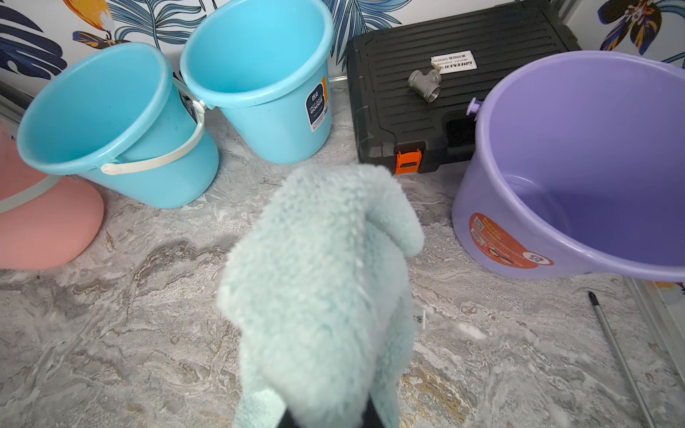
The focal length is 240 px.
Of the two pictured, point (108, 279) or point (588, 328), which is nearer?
point (588, 328)

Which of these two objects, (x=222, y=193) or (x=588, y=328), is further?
(x=222, y=193)

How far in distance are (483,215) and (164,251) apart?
518 mm

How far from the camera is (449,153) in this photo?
1.165ft

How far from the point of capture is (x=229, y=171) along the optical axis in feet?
1.596

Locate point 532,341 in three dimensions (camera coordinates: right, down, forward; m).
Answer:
(0.253, 0.154, 0.302)

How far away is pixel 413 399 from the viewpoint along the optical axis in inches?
11.73

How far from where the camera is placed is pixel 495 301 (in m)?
0.325

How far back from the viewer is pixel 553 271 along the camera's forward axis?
0.244 m

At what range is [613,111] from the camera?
10.09 inches

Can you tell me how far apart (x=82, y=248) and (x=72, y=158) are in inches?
8.06

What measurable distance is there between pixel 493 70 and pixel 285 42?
13.50 inches

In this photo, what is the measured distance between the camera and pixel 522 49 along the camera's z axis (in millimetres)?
391

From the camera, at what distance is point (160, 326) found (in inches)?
15.60

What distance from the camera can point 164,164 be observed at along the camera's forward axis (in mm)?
348

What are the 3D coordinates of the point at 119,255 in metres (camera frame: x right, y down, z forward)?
(-0.410, 0.081, 0.458)

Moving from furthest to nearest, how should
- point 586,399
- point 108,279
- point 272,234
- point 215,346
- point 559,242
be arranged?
point 108,279, point 215,346, point 586,399, point 559,242, point 272,234

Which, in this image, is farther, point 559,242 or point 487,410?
point 487,410

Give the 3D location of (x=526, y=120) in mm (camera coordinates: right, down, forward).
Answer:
(239, -103, 294)

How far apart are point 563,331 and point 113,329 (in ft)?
2.199

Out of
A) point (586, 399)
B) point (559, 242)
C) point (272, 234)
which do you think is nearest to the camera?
point (272, 234)

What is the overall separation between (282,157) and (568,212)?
1.468 feet

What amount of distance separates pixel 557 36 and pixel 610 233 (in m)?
0.319
